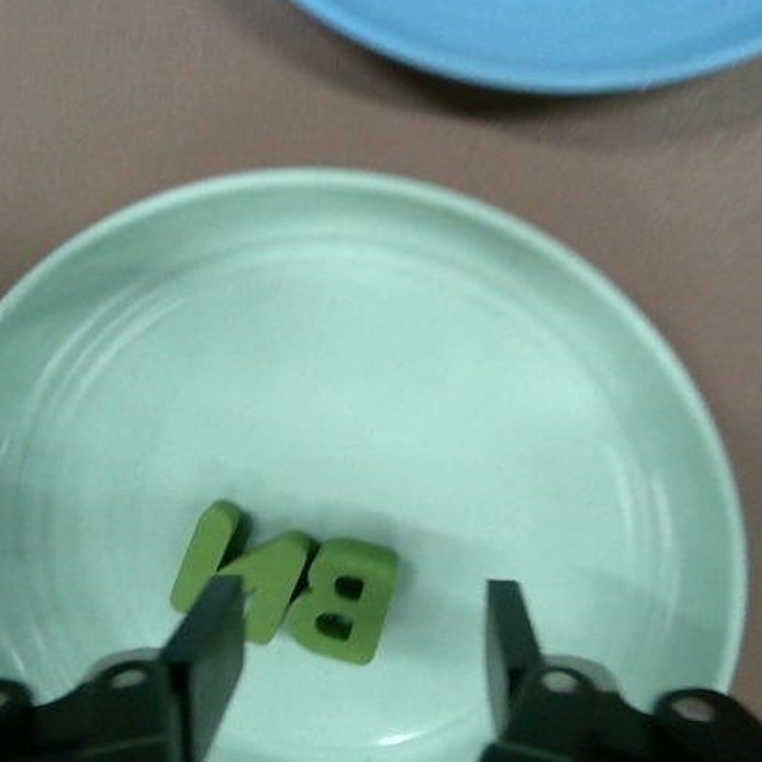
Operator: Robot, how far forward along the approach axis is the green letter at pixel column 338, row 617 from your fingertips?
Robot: 1.8 centimetres
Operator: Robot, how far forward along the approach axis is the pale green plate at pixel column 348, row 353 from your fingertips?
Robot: 1.8 centimetres
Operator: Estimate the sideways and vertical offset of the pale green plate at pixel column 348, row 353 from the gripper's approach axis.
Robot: 0.5 centimetres to the left and 6.3 centimetres up
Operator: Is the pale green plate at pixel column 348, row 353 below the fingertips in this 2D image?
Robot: no
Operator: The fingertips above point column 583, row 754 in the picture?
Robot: yes
